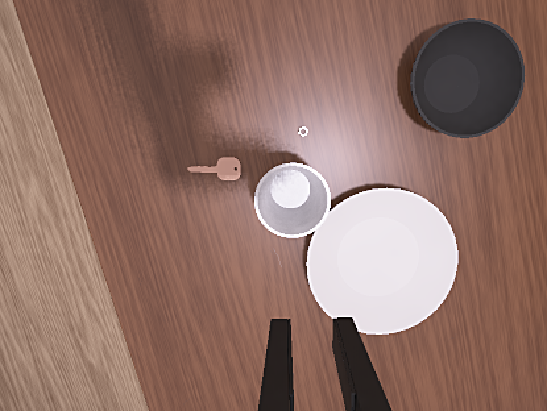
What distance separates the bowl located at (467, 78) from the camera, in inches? 15.6
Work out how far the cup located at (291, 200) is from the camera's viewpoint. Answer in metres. 0.428
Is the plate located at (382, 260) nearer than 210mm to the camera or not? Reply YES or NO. NO
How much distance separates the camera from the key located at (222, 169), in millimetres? 422
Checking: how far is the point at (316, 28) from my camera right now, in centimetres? 39.3
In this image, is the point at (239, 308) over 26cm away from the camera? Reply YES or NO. YES
